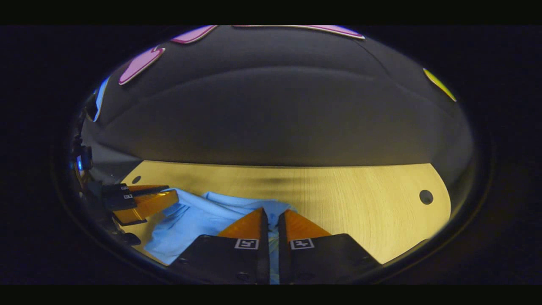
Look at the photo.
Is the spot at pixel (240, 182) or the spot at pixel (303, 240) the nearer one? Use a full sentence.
Between the spot at pixel (240, 182) and the spot at pixel (303, 240), the lens is nearest to the spot at pixel (303, 240).
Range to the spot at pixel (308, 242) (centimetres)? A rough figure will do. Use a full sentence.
The distance from the camera to the spot at pixel (308, 242) is 7cm.
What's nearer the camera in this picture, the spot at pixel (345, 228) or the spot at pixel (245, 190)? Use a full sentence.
Comparing how far the spot at pixel (345, 228) and the spot at pixel (245, 190) are from the camera, the nearer is the spot at pixel (345, 228).
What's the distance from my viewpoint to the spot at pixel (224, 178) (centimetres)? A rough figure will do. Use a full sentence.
The image puts the spot at pixel (224, 178) at a depth of 31cm.
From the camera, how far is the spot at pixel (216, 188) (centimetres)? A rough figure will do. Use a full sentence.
From the viewpoint of this photo, the spot at pixel (216, 188) is 28cm away.
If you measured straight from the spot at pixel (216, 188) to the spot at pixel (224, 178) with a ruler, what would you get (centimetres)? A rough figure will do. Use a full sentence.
Between the spot at pixel (216, 188) and the spot at pixel (224, 178), the distance is 4cm.
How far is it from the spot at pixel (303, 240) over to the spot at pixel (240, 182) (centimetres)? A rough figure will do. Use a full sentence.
As the crow flies, the spot at pixel (303, 240) to the spot at pixel (240, 182) is 24cm.
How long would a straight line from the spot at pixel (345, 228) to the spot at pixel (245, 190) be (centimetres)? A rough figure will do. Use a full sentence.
The actual distance between the spot at pixel (345, 228) and the spot at pixel (245, 190) is close to 23cm.
